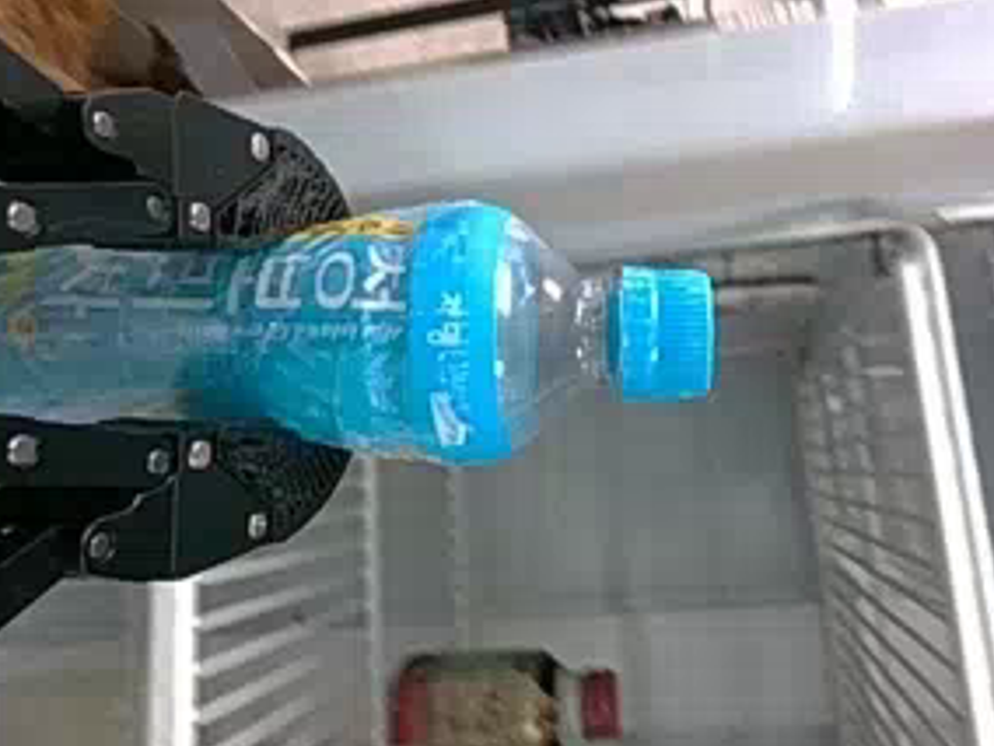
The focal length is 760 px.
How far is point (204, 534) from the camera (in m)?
0.13
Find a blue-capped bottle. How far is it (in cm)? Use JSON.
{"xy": [383, 358], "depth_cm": 13.3}
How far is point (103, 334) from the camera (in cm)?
15.6
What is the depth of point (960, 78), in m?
0.22
